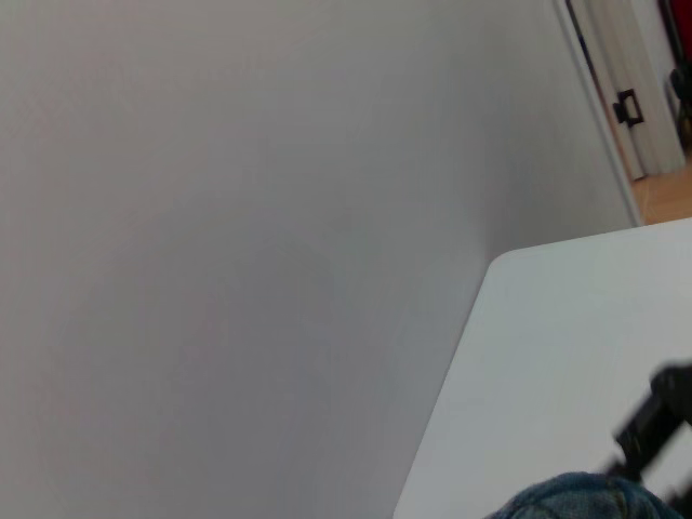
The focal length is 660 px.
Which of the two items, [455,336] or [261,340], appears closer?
[261,340]

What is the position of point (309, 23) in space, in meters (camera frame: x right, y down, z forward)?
(-0.024, -0.204, 0.564)

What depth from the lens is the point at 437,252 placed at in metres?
0.69

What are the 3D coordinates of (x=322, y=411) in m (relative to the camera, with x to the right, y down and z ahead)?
(-0.012, 0.113, 0.502)

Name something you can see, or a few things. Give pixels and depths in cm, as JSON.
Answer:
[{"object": "plain grey wall", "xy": [239, 239], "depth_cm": 46.0}]

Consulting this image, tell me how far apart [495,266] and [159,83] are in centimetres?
48.2

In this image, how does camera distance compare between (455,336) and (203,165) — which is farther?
(455,336)

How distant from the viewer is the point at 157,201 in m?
0.41

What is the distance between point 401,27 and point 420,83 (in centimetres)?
6.1

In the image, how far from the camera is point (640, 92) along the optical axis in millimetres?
1850

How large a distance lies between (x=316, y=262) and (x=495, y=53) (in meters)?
0.53

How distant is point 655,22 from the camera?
1.84 metres

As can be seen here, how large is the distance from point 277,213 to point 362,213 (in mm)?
116

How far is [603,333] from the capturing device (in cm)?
60.4

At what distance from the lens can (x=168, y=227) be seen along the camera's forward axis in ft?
1.35

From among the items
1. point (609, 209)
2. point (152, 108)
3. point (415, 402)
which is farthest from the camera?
point (609, 209)

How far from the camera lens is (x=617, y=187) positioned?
1347 mm

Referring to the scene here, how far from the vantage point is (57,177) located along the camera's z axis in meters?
0.36
